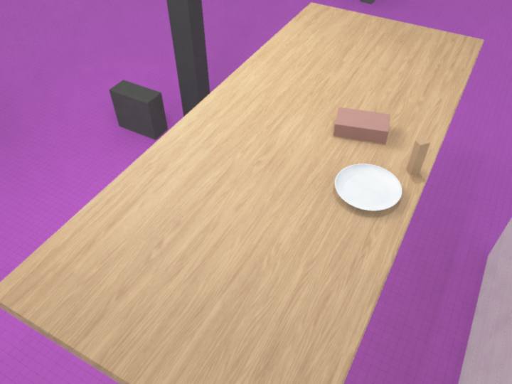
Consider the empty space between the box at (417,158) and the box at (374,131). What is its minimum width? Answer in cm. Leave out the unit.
9.2
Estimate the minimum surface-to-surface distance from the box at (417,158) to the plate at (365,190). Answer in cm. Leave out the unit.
4.4
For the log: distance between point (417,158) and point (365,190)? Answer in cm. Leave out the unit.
12.5
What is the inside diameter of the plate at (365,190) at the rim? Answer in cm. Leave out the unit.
13.2
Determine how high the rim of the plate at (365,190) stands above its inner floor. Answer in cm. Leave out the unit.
1.2
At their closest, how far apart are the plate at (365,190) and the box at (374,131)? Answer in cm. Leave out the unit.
9.6
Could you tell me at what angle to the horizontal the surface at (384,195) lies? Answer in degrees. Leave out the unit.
0
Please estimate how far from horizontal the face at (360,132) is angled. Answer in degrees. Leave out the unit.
90
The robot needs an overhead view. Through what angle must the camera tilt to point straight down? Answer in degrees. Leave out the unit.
44
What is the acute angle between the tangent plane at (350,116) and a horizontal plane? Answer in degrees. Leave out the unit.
0
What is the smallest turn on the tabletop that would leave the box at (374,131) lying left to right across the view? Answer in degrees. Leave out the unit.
14
